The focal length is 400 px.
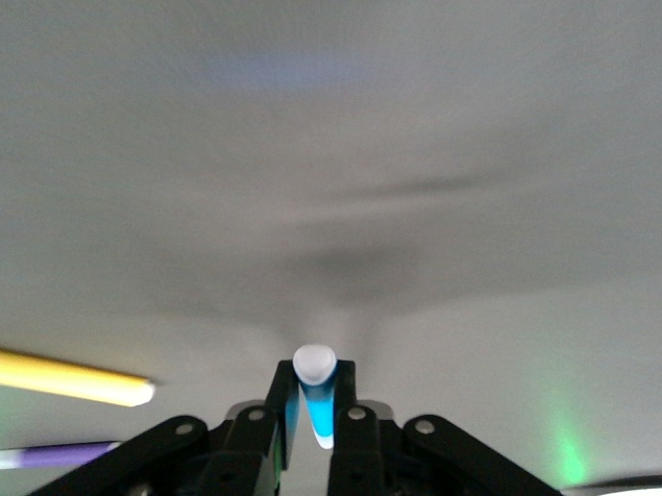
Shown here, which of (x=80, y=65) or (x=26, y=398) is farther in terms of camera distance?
(x=26, y=398)

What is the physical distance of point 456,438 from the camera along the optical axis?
10.5 centimetres

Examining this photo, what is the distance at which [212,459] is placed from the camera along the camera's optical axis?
93 millimetres

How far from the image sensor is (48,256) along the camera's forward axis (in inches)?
6.26

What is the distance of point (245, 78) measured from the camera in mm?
107

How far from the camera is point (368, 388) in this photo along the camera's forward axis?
256mm

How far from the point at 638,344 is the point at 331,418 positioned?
0.581 ft

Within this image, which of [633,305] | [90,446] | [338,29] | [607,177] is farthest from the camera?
[90,446]

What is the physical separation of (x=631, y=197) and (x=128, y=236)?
0.596 ft

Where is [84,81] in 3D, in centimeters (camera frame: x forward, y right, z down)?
(10.7, -6.6, -4.4)

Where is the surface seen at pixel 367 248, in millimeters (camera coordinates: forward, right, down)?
(157, 14, 0)

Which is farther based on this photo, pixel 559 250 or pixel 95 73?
pixel 559 250

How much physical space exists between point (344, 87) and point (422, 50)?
22 millimetres

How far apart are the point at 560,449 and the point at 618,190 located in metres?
0.319

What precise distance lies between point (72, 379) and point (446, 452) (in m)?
0.215

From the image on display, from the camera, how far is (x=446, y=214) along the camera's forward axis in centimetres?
14.4

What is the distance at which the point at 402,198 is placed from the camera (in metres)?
0.139

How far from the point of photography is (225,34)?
0.099 metres

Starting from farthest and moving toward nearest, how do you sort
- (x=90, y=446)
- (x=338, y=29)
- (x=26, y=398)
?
1. (x=90, y=446)
2. (x=26, y=398)
3. (x=338, y=29)

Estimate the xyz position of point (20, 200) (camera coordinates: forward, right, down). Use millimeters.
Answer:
(137, -106, -16)

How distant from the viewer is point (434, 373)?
0.241 m

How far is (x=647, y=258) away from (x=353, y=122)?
0.139m

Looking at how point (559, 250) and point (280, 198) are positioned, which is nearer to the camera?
point (280, 198)
